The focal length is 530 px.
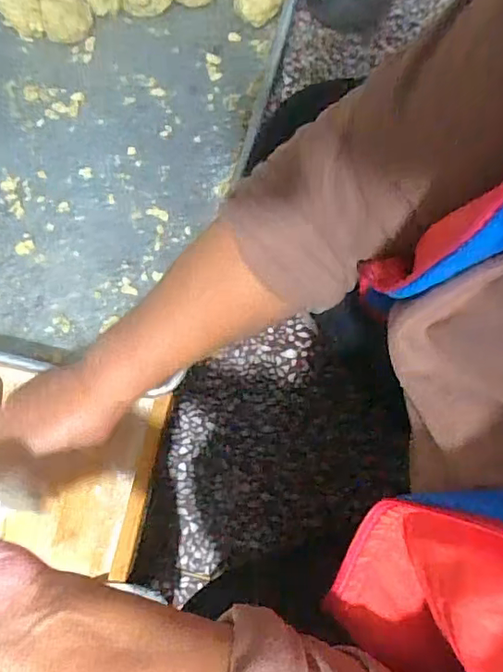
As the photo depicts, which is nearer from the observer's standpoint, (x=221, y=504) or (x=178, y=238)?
(x=178, y=238)

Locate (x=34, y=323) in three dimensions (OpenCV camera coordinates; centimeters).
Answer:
(-20.1, -0.8, 47.9)

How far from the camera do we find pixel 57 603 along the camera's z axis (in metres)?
0.22

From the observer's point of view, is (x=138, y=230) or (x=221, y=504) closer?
(x=138, y=230)

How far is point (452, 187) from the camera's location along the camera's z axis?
0.28 m

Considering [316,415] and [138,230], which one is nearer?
[138,230]

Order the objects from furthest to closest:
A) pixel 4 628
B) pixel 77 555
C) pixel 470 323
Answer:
pixel 77 555 > pixel 470 323 > pixel 4 628

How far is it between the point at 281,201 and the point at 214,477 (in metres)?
0.47

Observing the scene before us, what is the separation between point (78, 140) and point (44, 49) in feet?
0.42

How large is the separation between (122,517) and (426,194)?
33.6 cm

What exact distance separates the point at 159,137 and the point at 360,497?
49.0 centimetres

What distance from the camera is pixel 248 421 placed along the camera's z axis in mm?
725

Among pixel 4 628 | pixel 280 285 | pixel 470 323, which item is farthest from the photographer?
pixel 280 285

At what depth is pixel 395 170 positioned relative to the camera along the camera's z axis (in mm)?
287

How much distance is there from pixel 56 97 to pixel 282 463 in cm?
50.3

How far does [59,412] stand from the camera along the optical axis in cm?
34.7

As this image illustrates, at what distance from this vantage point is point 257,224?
1.046 feet

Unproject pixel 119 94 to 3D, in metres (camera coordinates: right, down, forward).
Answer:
(-0.140, -0.243, 0.581)

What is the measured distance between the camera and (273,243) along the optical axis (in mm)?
325

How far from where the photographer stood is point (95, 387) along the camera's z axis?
0.35 m

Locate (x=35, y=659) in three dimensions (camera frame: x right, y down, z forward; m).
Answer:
(-0.090, 0.135, 0.198)

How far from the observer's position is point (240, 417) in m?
0.73

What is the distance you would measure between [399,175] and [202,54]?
1.276 ft
